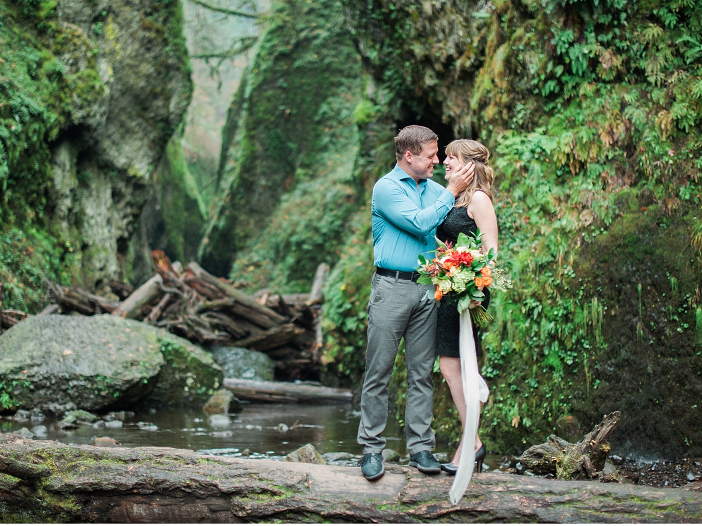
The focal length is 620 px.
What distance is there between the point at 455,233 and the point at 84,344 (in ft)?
23.1

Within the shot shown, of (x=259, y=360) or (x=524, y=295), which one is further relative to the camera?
(x=259, y=360)

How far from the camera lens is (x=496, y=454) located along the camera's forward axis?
7046mm

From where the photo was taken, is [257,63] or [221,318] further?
[257,63]

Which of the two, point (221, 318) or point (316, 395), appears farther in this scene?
point (221, 318)

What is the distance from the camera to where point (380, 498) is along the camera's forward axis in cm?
405

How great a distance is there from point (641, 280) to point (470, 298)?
345cm

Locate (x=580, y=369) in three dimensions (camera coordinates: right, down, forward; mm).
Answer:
(2475, 1156, 6819)

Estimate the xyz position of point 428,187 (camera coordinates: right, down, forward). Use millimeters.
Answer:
(564, -546, 4545)

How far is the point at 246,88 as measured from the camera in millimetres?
25151

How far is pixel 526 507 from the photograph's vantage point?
4.00 meters

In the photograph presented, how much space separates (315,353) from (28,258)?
6347 mm

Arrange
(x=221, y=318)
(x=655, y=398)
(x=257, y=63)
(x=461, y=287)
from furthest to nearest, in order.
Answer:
(x=257, y=63) > (x=221, y=318) > (x=655, y=398) > (x=461, y=287)

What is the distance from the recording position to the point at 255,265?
21.5m

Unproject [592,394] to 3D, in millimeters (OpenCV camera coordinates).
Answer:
(2547, 1390, 6672)

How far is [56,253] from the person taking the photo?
13869 millimetres

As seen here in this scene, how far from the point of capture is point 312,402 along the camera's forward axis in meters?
11.0

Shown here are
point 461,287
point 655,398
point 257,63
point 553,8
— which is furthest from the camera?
point 257,63

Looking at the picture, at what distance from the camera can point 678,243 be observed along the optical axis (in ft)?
22.0

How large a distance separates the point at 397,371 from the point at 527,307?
2.17 m

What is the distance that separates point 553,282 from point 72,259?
11.6 metres

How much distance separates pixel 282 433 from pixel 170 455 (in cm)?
409

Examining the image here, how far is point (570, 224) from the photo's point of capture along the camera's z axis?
738 centimetres
